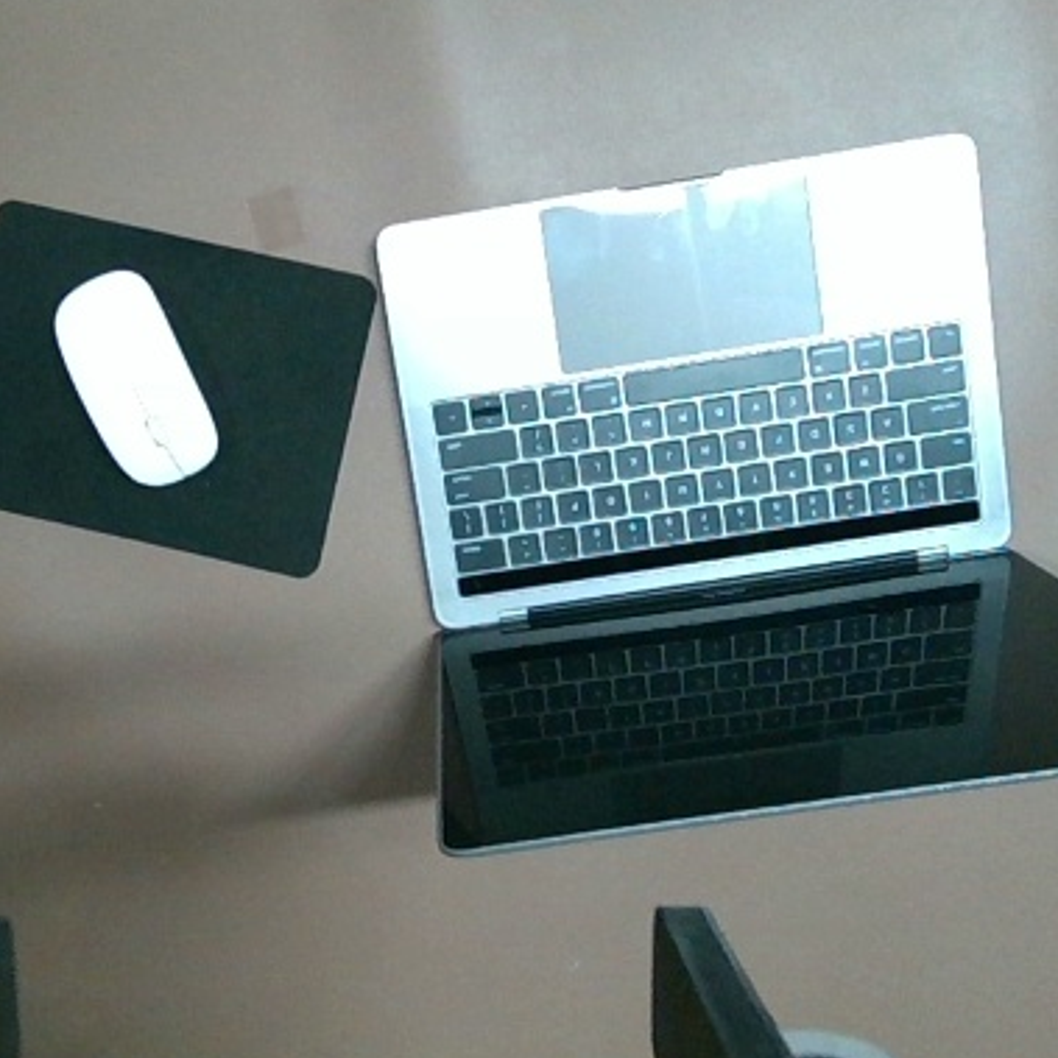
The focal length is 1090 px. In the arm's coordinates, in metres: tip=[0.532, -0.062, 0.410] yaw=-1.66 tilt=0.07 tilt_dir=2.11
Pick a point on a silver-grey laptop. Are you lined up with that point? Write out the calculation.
Silver-grey laptop: at (674, 389)
Spot straight below the gripper: (433, 546)
Offset right in the picture ≈ 0.125 m
Offset up in the picture ≈ 0.078 m
Picture right, in the arm's axes = (cos(yaw), sin(yaw)) = (cos(-1.66), sin(-1.66)) = (-0.089, -0.996)
Picture up, in the arm's axes = (-sin(yaw), cos(yaw)) = (0.996, -0.089)
Move = offset right × picture right + offset up × picture up = 0.125 × (-0.089, -0.996) + 0.078 × (0.996, -0.089) = (0.067, -0.131) m
Goal = tip + move = (0.532, -0.062) + (0.067, -0.131) = (0.599, -0.193) m
Length of the move = √(0.067² + (-0.131)²) = 0.147 m
Lined up (within 0.02 m)? 0.147 ≥ 0.02, so no
